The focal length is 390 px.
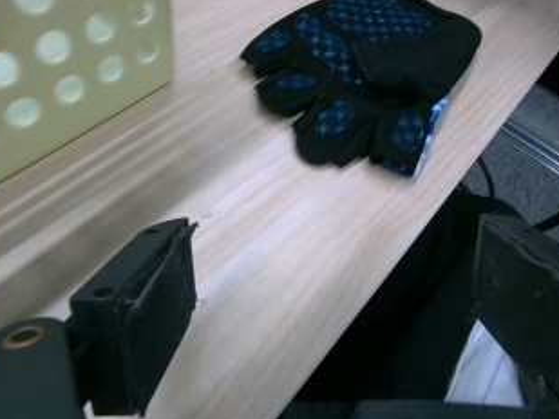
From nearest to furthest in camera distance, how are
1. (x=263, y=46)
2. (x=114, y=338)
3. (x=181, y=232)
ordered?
1. (x=114, y=338)
2. (x=181, y=232)
3. (x=263, y=46)

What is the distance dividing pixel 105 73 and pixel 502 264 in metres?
0.129

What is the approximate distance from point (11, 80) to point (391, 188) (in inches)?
4.92

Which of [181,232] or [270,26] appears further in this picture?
[270,26]

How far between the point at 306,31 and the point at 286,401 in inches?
5.98

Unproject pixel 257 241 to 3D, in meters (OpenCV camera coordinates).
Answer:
(-0.007, 0.011, 0.131)

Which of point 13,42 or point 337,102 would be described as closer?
point 13,42

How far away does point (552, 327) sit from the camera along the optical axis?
67mm

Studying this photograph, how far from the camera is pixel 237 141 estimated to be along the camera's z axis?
152 millimetres

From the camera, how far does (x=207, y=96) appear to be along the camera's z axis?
0.163m

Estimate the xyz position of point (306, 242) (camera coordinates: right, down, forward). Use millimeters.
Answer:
(9, 11, 133)

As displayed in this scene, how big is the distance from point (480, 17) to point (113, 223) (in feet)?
0.774

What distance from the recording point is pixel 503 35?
0.734 feet

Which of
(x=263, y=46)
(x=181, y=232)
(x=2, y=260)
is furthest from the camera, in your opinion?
(x=263, y=46)

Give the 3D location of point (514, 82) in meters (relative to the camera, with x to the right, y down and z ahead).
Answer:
(0.125, -0.068, 0.200)

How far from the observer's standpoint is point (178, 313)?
0.088 m

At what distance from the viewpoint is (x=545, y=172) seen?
1060 mm

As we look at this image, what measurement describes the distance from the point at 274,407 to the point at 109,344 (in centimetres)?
5.8

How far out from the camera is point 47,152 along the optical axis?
0.135 m

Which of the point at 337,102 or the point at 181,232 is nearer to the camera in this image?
the point at 181,232

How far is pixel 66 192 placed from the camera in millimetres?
132

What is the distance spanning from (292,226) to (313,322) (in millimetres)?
34

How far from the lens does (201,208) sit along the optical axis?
0.443 ft
